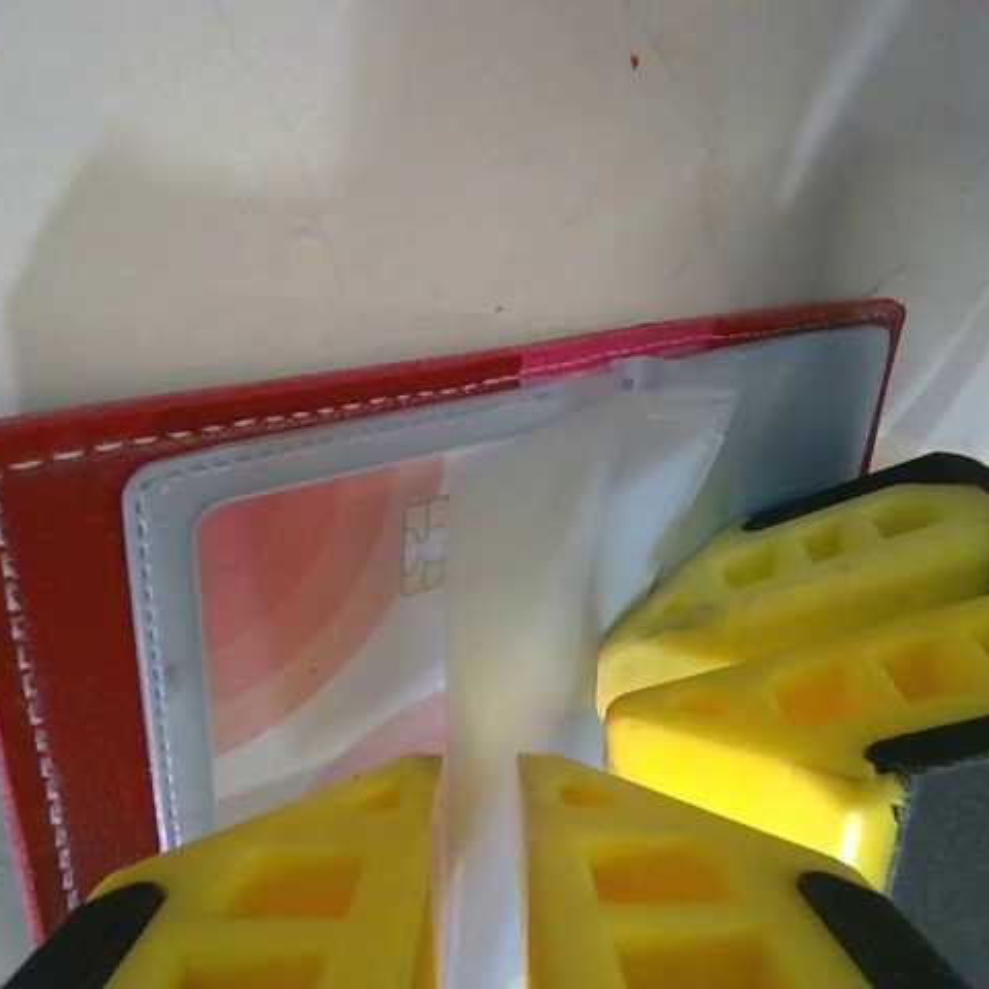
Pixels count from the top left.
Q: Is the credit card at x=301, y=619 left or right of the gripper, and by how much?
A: Maybe 1.9 cm to the left.
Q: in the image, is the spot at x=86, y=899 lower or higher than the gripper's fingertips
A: The spot at x=86, y=899 is lower in the image.
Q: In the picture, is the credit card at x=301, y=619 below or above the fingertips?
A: In the picture, the credit card at x=301, y=619 is above the fingertips.
